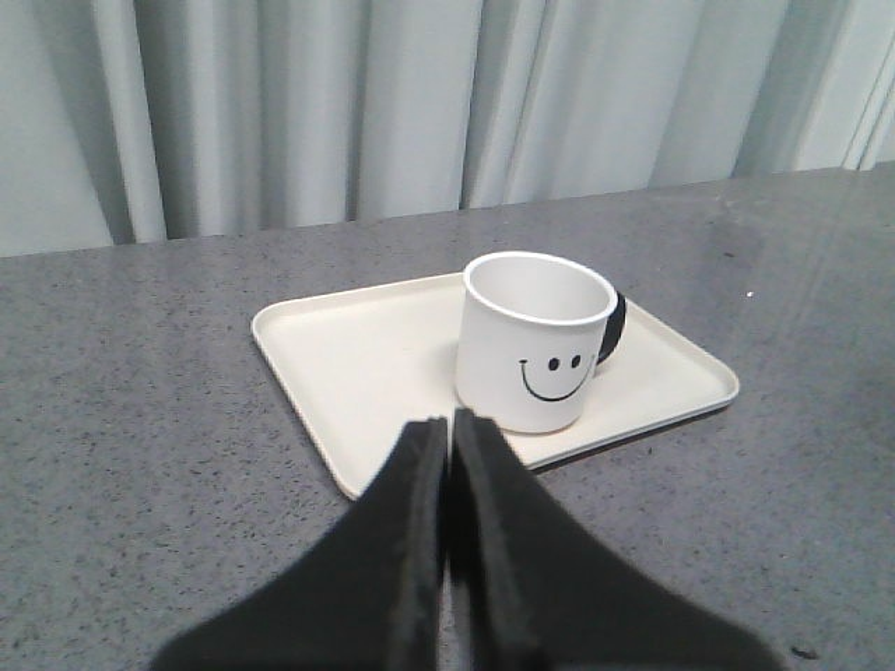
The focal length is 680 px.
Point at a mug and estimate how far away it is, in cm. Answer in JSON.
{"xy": [534, 340], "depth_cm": 38.1}
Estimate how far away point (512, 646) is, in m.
0.06
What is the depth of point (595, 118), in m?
0.81
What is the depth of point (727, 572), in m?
0.35
